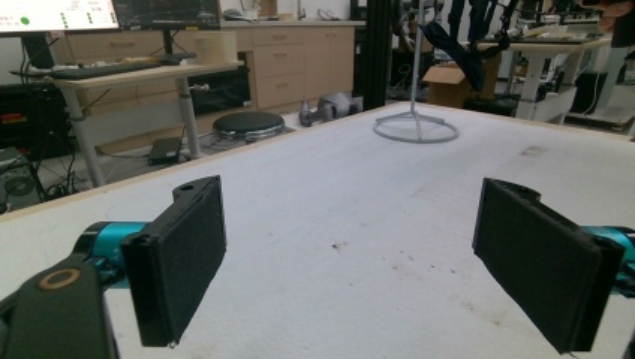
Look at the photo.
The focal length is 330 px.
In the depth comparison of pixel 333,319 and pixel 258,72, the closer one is pixel 333,319.
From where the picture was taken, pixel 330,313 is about 20.1 centimetres away.
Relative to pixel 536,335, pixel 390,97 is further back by 350.1 centimetres.
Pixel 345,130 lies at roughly 54.3 centimetres from the camera.
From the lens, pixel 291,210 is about 31.4 centimetres away.
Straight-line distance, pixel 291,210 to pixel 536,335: 20.8 centimetres.
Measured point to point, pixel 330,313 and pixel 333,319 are 0.5 centimetres apart.
